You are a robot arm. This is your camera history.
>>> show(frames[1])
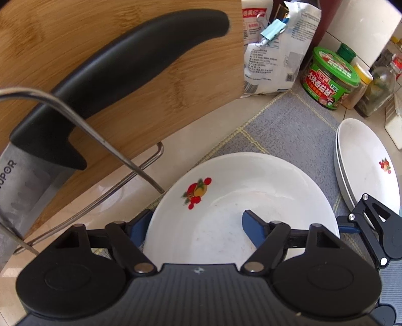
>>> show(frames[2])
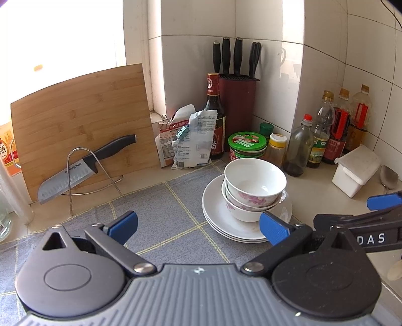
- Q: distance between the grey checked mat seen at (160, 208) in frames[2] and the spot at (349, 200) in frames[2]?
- 49.6 centimetres
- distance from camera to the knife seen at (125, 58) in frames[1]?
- 6.7 centimetres
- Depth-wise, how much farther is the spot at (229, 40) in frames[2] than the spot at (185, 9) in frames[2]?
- 7.1 centimetres
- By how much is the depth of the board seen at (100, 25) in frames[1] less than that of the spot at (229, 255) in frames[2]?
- 24.3 centimetres
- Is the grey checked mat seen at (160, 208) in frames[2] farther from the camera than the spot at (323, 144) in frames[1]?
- yes
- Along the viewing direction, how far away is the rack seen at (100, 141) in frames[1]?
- 8.3 centimetres
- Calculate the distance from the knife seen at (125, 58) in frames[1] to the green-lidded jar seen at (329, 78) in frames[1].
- 30.7 centimetres
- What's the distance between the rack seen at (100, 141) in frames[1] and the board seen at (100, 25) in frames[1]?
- 6.1 centimetres
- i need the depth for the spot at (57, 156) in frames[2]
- 33.4 centimetres
